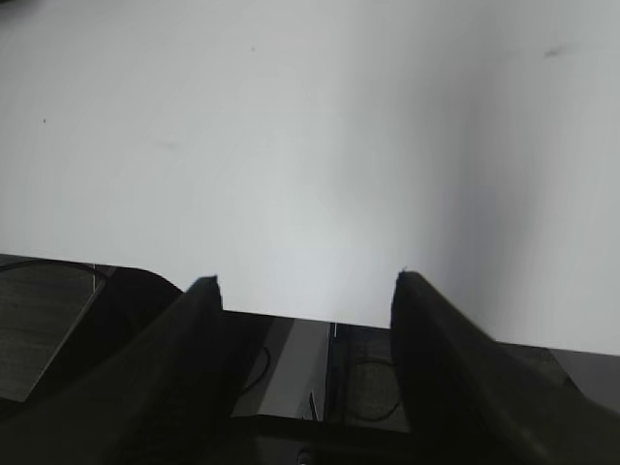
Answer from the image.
depth of pixel (7, 369):
1.251 m.
pixel (325, 213) depth from viewpoint:
0.305 m.
pixel (253, 51) distance from viewpoint:
0.290 m.
